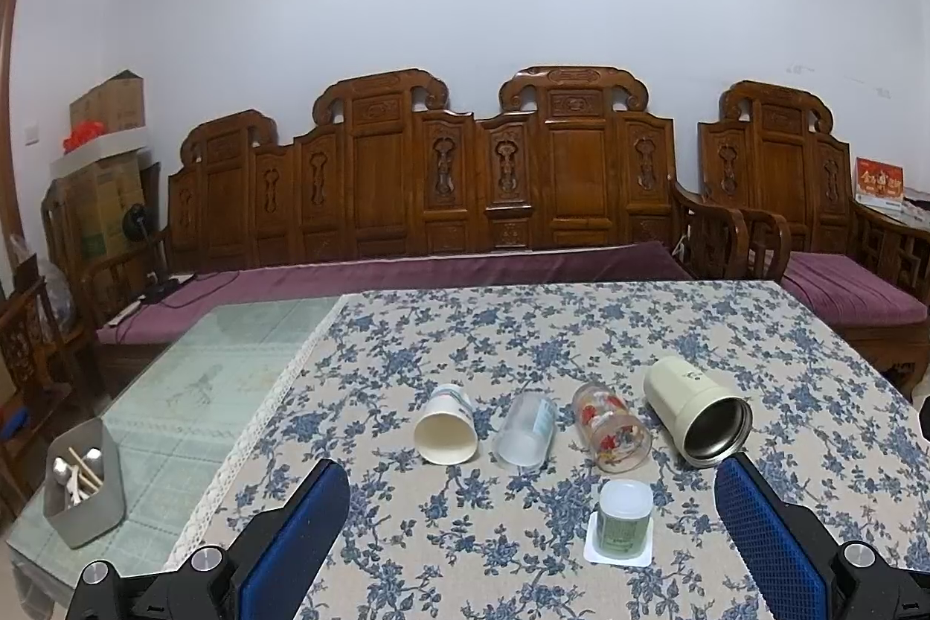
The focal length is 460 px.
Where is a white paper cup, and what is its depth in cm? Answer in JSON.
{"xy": [445, 432], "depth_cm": 48.6}
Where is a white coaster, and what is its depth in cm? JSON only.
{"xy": [594, 553], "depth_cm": 38.7}
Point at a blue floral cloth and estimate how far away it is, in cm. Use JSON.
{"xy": [457, 617], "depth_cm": 32.7}
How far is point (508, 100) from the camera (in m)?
1.465
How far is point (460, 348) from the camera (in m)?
0.738
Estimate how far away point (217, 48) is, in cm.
131.4
